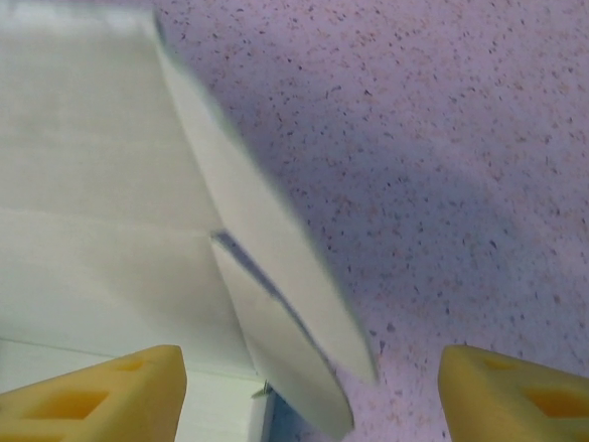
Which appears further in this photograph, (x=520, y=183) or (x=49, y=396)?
(x=520, y=183)

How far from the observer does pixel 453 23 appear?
0.806 ft

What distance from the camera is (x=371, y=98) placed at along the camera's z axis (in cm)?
23.1

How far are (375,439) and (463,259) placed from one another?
0.097 meters

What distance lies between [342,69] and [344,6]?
50 millimetres

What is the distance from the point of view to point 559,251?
0.199m

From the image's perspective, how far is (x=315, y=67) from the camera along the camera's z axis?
0.784ft

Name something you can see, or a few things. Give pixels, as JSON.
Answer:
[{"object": "lid panel", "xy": [94, 164]}]

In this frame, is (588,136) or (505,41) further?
(505,41)

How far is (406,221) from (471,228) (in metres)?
0.034

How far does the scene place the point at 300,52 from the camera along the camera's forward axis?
0.243 metres

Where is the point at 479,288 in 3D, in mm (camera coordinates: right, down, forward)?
(93, 34, 195)

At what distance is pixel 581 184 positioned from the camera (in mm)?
209

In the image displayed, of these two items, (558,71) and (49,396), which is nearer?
(49,396)

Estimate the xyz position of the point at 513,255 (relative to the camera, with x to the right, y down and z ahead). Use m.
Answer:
(0.113, 0.018, 0.199)

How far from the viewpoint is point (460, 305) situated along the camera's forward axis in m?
0.193

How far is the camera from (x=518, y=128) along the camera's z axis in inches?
8.71
